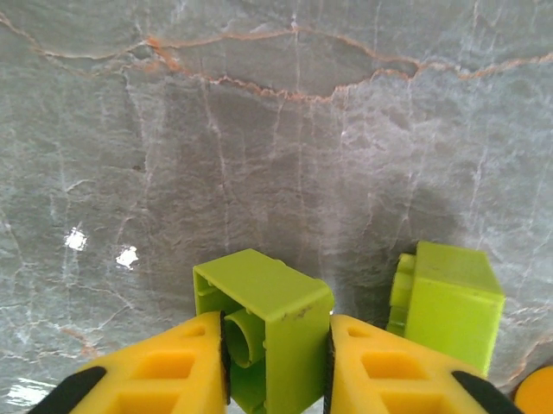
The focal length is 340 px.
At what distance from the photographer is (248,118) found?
0.093m

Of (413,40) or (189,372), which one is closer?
(189,372)

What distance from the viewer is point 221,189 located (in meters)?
0.096

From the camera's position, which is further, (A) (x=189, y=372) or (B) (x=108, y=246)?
(B) (x=108, y=246)

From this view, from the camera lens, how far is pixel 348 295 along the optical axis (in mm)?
111

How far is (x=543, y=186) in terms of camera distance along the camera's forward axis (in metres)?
0.112

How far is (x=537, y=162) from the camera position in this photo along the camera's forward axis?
109 mm

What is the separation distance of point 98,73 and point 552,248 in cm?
15.4

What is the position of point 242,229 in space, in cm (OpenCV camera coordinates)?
(-0.9, 0.6, 10.0)

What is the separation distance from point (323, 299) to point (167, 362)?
0.037 meters

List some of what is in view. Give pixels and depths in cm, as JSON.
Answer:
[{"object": "lime green brick", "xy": [263, 297], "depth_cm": 7.7}]

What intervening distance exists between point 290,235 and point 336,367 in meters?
0.042

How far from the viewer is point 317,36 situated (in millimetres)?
90

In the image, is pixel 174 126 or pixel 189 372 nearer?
pixel 189 372

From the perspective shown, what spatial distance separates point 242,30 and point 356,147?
0.146 ft

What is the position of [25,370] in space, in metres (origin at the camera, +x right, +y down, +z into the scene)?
(-0.074, 0.049, 0.101)

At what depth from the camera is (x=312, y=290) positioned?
0.261 feet

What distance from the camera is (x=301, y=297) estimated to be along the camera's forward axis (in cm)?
7.7
